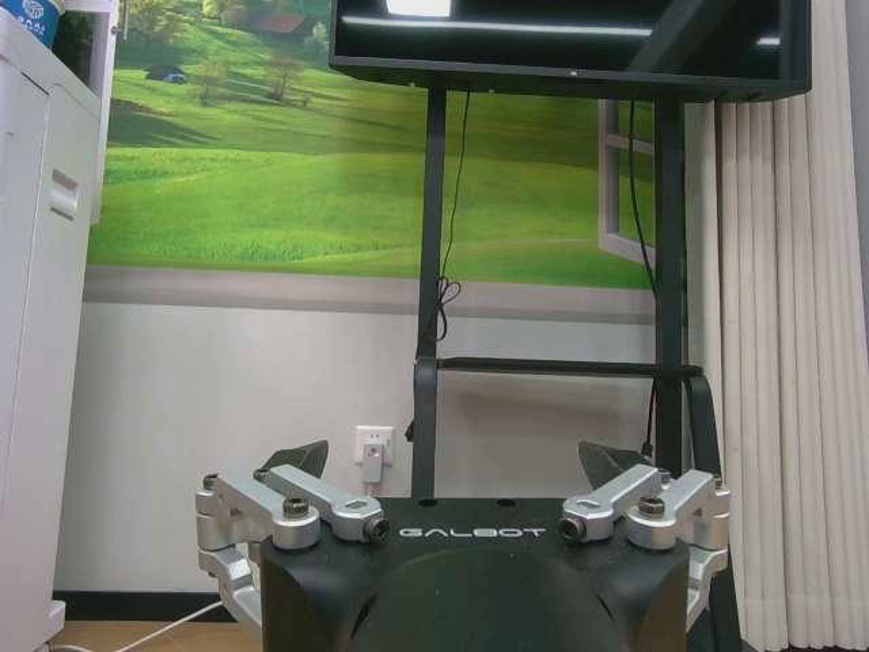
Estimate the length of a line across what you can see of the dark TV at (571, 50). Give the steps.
Physical span ≈ 94.7 cm
Edges: (331, 50), (809, 50)
Span in pixels = 809 − 331 = 478 px
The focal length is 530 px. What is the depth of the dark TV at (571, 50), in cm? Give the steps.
Depth = focal length × physical span ÷ span in pixels = 530 × 94.7 ÷ 478 = 105.0 cm
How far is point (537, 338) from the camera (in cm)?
124.6
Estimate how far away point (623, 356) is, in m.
1.248
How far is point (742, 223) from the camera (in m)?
1.152
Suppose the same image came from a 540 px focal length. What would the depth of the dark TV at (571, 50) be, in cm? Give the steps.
Depth = focal length × physical span ÷ span in pixels = 540 × 94.7 ÷ 478 = 107.0 cm
